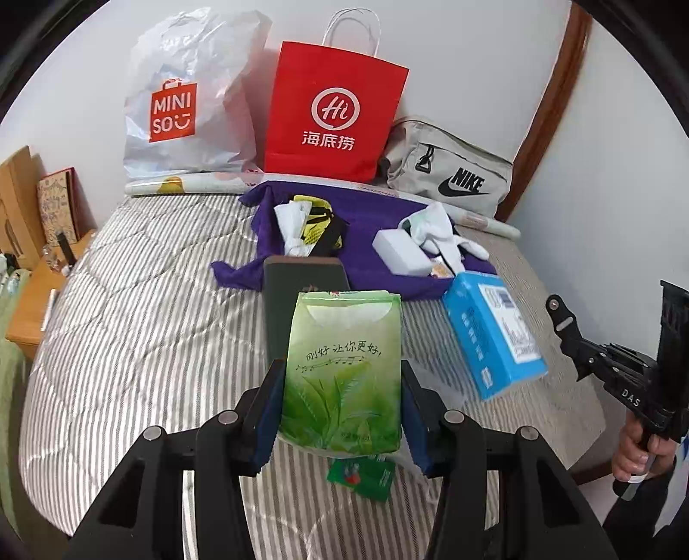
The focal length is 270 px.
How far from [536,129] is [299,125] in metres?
0.696

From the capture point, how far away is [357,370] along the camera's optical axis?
4.06 inches

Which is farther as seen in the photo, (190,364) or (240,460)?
(190,364)

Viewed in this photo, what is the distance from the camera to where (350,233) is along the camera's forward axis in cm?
39.1

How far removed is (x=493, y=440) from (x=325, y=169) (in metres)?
0.508

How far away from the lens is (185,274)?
27.8 cm

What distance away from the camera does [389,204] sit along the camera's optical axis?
44.5 centimetres

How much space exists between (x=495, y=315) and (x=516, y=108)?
673mm

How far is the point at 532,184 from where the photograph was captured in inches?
23.68

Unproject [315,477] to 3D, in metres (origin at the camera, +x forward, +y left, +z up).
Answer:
(0.181, 0.021, -0.146)

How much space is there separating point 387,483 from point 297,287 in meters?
0.190

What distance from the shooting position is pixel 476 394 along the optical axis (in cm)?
26.7

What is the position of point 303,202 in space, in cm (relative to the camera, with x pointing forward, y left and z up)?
(33.0, 4.8, 12.7)

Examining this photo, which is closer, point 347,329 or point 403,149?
point 347,329

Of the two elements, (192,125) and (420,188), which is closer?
(192,125)

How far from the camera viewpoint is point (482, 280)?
31.1 cm

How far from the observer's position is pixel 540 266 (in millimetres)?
615
